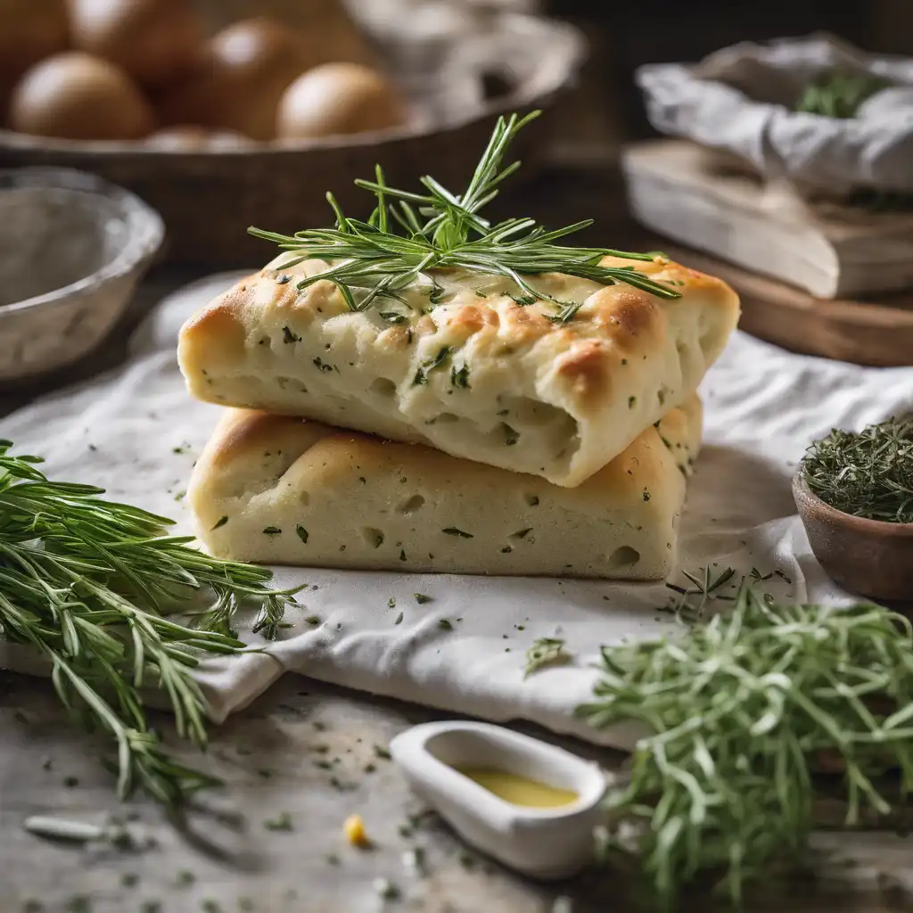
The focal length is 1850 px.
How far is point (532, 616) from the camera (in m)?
0.402
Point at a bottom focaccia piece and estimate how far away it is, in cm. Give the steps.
Pixel: (435, 502)
Edges: (187, 495), (677, 514)
Size in pixels = √((677 − 187)² + (514 − 495)²) = 490 px
Actual size ≈ 11.1 cm
Distance = focal length × actual size / size in pixels = 1850 × 11.1 / 490 = 41.9 cm
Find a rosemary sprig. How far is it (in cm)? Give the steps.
Pixel: (449, 239)
Edges: (252, 232), (650, 258)
Size in pixels = √((650 − 252)² + (258 − 232)²) = 399 px
Actual size ≈ 9.3 cm
Distance = focal length × actual size / size in pixels = 1850 × 9.3 / 399 = 43.1 cm
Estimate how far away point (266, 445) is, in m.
0.429
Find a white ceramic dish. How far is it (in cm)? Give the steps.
Pixel: (499, 816)
Edges: (397, 736), (593, 842)
Size in pixels = √((593 − 397)² + (842 − 736)²) = 223 px
Actual size ≈ 4.1 cm
Distance = focal length × actual size / size in pixels = 1850 × 4.1 / 223 = 34.0 cm
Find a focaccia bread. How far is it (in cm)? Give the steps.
Pixel: (466, 359)
Edges: (179, 355), (709, 365)
Size in pixels = √((709 − 179)² + (365 − 355)²) = 530 px
Actual size ≈ 11.8 cm
Distance = focal length × actual size / size in pixels = 1850 × 11.8 / 530 = 41.2 cm
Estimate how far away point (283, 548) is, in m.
0.425
